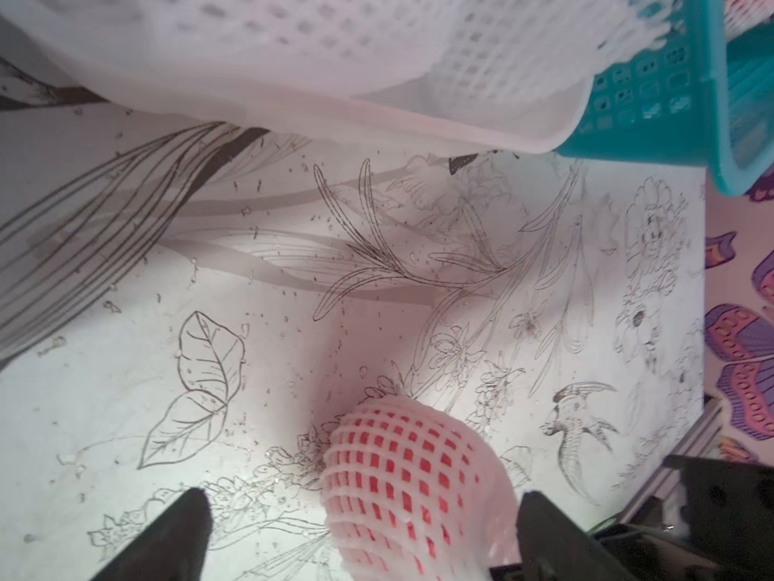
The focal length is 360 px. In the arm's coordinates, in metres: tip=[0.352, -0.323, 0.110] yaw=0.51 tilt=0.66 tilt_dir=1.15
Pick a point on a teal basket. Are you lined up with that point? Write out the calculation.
Teal basket: pixel (713, 104)
Where the gripper would land, going straight down: (262, 401)
Error right in the picture ≈ 0.176 m
Error up in the picture ≈ 0.128 m
Picture right, in the arm's axes = (cos(yaw), sin(yaw)) = (cos(0.51), sin(0.51)) = (0.873, 0.488)
Picture up, in the arm's axes = (-sin(yaw), cos(yaw)) = (-0.488, 0.873)
Move = error right · picture right + error up · picture up = 0.176 · (0.873, 0.488) + 0.128 · (-0.488, 0.873) = (0.091, 0.198) m
Target = tip + move = (0.352, -0.323) + (0.091, 0.198) = (0.443, -0.125) m
Distance to move = √(0.091² + 0.198²) = 0.218 m
Lined up (within 0.02 m)? 0.218 ≥ 0.02, so no
